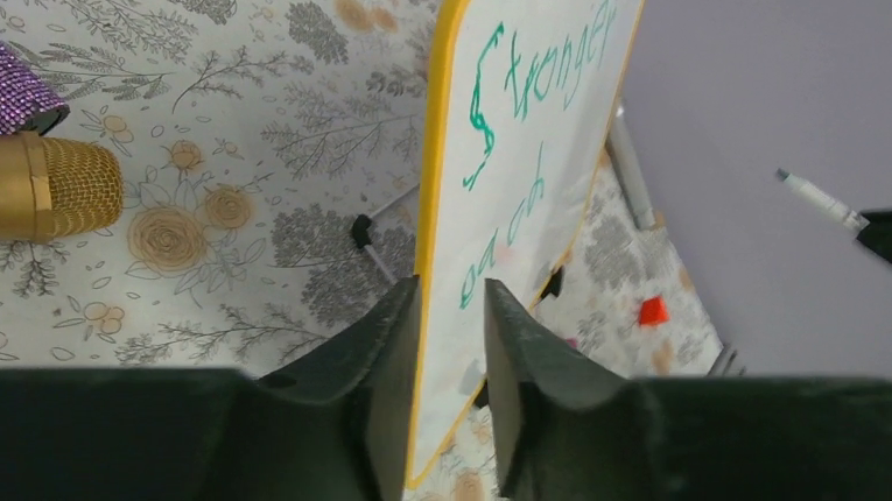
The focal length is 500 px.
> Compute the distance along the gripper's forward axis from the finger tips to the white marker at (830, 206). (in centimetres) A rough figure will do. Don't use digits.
eleven centimetres
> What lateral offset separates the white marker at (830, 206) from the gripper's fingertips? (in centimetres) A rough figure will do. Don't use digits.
twenty-one centimetres right
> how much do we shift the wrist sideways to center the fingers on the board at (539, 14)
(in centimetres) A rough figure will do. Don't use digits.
four centimetres right
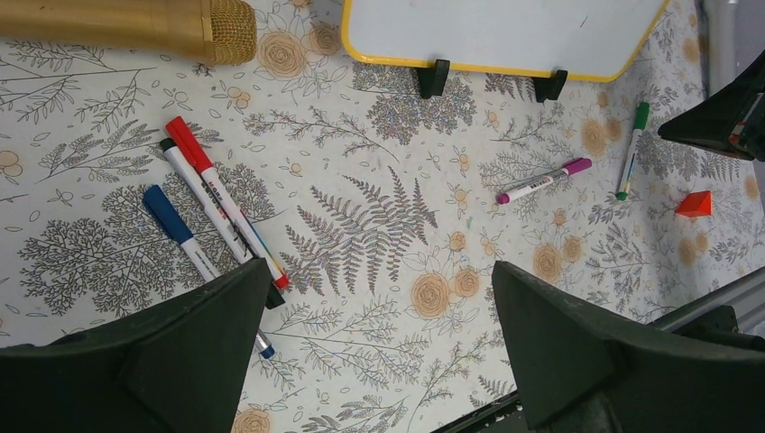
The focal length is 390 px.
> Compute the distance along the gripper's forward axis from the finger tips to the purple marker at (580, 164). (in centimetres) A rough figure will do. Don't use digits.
twenty-four centimetres
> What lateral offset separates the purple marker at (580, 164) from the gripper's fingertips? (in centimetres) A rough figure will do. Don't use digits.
twenty-two centimetres right
